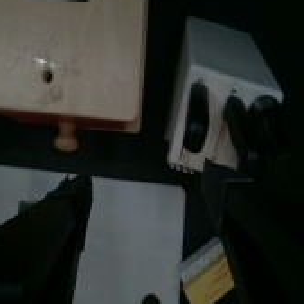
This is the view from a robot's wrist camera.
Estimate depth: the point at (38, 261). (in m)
I'd say 0.077 meters.

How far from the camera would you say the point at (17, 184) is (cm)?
34.3 centimeters or so.

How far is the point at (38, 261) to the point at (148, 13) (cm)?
Approximately 31.4 centimeters.

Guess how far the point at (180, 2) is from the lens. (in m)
The camera is 0.350 meters from the point at (180, 2).

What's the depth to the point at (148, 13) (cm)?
The depth is 35.0 centimeters.

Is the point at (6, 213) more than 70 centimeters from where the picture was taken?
No.

